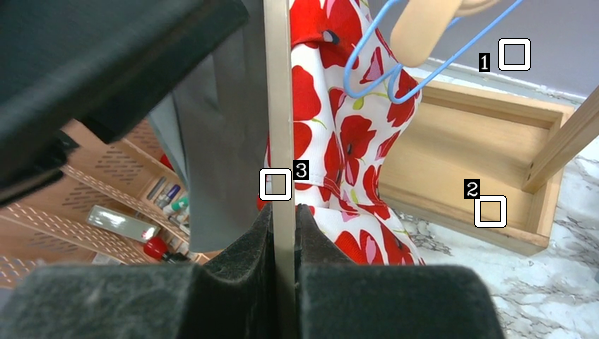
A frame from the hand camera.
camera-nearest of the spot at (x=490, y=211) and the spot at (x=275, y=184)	The spot at (x=275, y=184).
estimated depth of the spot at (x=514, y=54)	53.5 centimeters.
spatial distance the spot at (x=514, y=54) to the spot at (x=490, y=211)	29.0 centimeters.
